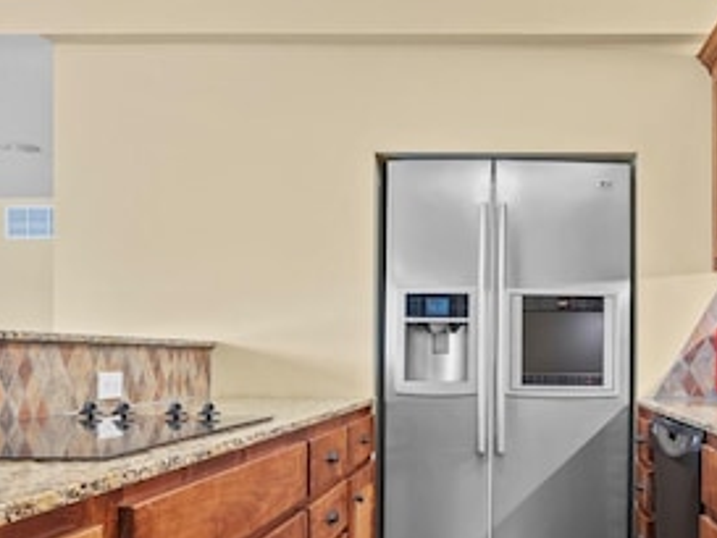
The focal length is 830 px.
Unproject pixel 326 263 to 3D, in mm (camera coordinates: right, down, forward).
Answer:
(-106, -13, 3331)

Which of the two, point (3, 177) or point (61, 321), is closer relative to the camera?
point (61, 321)

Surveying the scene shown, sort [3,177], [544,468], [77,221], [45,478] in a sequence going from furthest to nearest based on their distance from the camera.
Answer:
1. [3,177]
2. [77,221]
3. [544,468]
4. [45,478]

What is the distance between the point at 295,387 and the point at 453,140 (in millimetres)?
1137

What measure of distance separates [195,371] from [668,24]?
7.17 feet

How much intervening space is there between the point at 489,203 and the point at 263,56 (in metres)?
1.09

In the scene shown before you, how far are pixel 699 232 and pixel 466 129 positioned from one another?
3.24 feet

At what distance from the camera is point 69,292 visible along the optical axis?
3.50 m

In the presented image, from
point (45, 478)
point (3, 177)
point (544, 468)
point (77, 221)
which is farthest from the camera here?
point (3, 177)

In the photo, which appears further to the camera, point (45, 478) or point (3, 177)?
point (3, 177)

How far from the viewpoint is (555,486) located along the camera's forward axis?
9.62 ft

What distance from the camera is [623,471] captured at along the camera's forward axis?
2897 millimetres

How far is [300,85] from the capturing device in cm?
342

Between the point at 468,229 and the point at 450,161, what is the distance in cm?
27

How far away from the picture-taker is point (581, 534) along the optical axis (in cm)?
290

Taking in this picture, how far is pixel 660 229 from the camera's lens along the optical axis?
307cm

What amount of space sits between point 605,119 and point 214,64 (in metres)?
1.54

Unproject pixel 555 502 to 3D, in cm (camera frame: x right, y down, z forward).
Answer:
(73, 86, 293)

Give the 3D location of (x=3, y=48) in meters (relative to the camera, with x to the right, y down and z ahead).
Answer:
(-1.37, -0.86, 3.72)

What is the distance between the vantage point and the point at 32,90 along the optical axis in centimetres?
434

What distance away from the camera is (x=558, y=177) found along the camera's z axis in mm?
3053

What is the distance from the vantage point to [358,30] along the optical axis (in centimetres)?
330

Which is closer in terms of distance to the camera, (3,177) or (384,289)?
(384,289)
